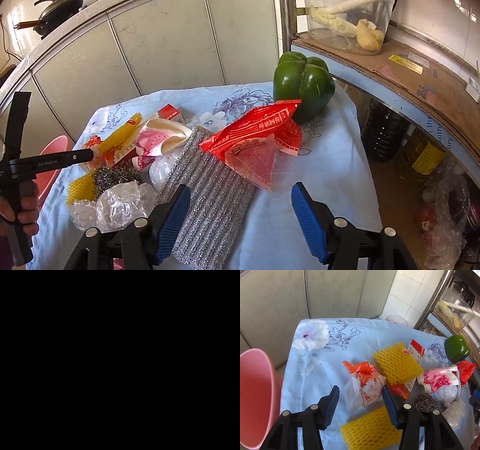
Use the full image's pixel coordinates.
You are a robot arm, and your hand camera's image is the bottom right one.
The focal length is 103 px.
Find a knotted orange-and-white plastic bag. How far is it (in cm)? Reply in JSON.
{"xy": [364, 386], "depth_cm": 11.5}
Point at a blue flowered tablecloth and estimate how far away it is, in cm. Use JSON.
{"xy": [316, 365], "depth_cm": 15.7}
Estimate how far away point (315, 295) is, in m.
0.404
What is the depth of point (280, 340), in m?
0.433
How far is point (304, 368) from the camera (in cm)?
14.7
